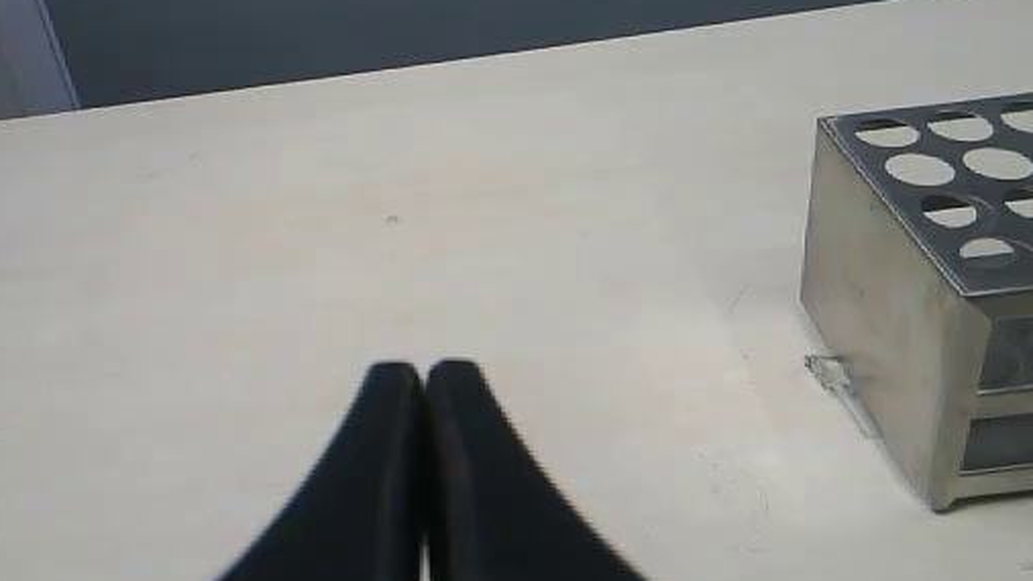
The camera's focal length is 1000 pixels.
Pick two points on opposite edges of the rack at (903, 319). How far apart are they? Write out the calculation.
Physical size: about 15.6 cm
Edge pixels: (933, 104), (933, 508)
Size in pixels = 508 - 104 = 404 px
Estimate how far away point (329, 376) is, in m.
0.434
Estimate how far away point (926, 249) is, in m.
0.322
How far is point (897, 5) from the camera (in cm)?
71.2
